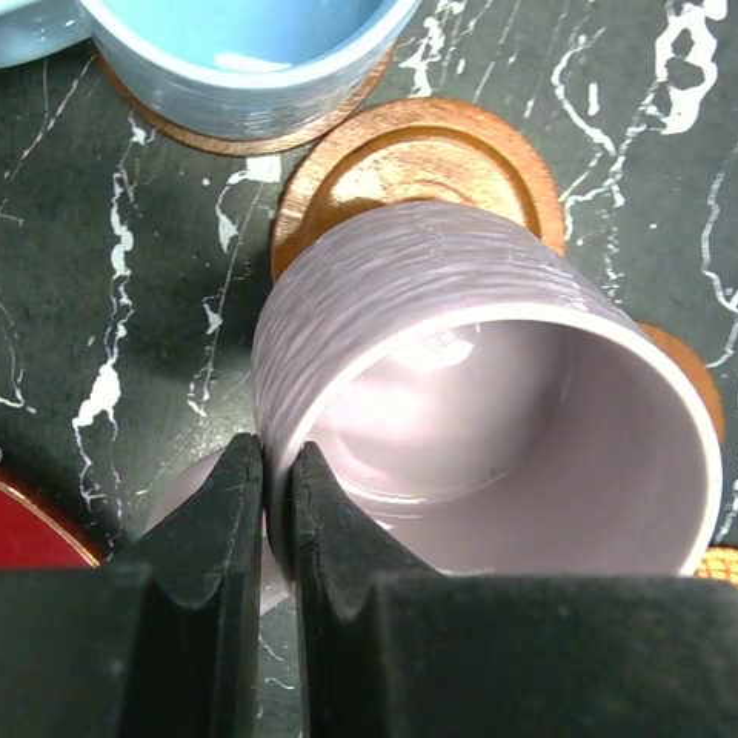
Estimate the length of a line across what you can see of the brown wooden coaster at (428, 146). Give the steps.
Physical size ≈ 9.6 cm
Edges: (284, 194), (547, 170)
Apparent size = sqrt((547 - 284)^2 + (194 - 170)^2) = 264 px
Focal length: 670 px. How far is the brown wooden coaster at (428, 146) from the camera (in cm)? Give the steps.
Distance from the camera = focal length * physical size / apparent size = 670 * 9.6 / 264 = 24.4 cm
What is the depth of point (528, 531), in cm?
17.8
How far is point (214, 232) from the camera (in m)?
0.247
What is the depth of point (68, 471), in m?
0.265
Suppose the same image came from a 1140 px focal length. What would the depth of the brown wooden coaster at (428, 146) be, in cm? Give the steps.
Distance from the camera = focal length * physical size / apparent size = 1140 * 9.6 / 264 = 41.5 cm
